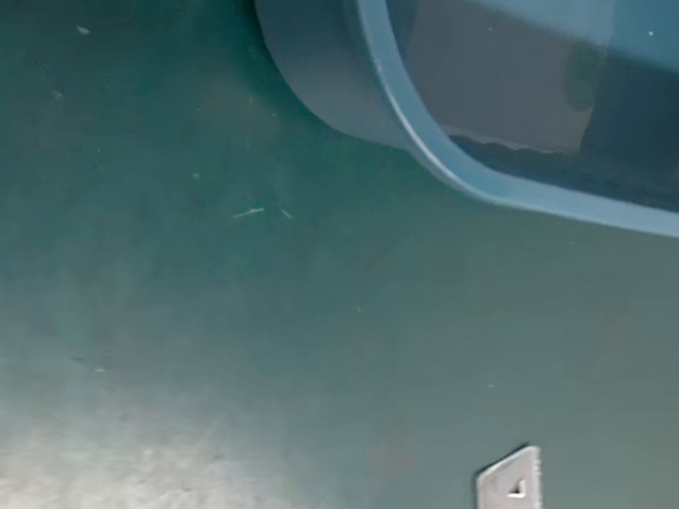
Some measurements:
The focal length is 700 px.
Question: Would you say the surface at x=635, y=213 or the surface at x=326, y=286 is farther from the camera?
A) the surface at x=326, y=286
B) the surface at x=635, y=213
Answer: A

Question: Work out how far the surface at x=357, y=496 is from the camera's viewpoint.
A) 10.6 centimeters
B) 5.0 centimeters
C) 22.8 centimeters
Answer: C

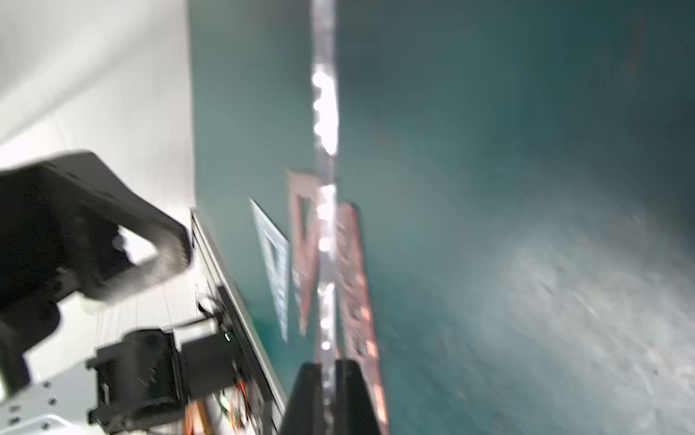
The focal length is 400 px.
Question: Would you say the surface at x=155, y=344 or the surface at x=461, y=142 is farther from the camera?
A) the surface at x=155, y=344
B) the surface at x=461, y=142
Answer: A

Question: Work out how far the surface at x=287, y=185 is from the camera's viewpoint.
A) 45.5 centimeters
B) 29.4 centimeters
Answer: B

